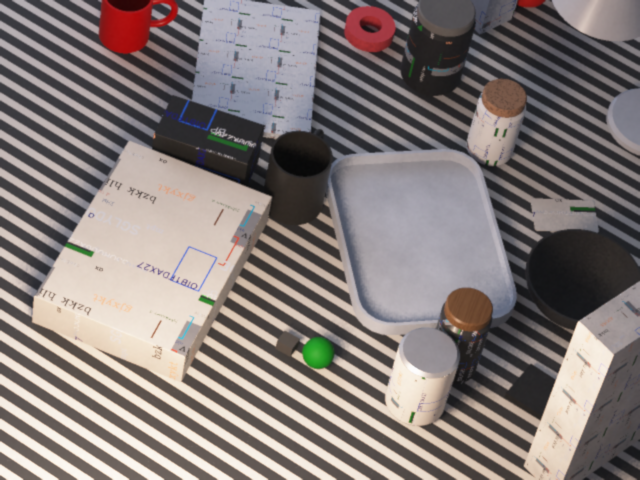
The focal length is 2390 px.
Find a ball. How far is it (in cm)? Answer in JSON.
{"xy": [318, 353], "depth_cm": 291.0}
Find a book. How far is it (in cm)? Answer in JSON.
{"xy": [258, 63], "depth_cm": 322.7}
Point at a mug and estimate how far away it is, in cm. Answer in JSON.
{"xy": [298, 176], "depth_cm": 300.2}
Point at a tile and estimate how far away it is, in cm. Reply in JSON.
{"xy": [532, 391], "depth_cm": 295.1}
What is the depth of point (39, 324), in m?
2.921
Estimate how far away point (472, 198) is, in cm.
314.0
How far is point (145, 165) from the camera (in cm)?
303.1
